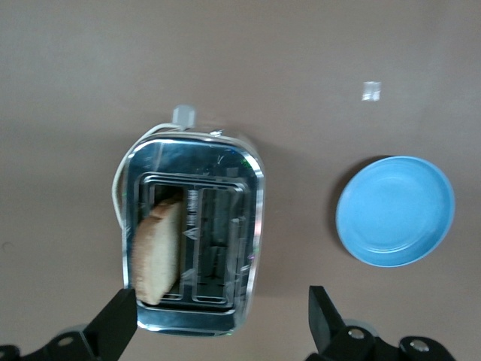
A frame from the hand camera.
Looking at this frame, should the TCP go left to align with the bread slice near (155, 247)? Yes
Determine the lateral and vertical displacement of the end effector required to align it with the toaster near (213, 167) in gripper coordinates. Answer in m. Left by 0.021 m, then up by 0.067 m
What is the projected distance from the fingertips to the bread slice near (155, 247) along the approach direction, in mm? 129 mm
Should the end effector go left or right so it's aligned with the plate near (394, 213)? Right
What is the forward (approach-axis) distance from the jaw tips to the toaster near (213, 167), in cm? 14.7 cm
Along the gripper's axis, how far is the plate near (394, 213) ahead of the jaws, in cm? 34.1 cm
